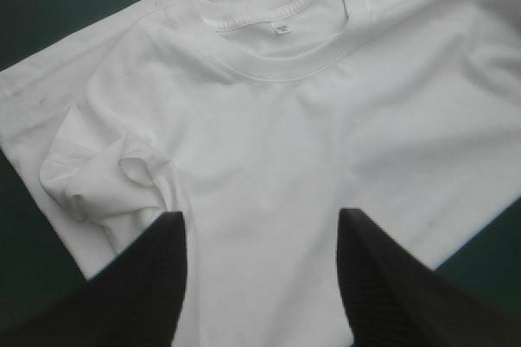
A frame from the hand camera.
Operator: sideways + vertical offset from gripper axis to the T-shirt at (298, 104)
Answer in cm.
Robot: 3.5 to the right, 4.1 down
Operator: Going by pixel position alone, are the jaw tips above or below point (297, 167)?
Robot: below
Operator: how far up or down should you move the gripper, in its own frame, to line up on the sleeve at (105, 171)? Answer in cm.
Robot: 7.3 down
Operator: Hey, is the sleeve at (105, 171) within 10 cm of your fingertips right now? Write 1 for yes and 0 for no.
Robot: 0
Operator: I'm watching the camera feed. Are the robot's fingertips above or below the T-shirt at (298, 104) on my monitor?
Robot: below
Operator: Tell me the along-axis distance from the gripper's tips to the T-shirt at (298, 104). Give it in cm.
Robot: 25.8
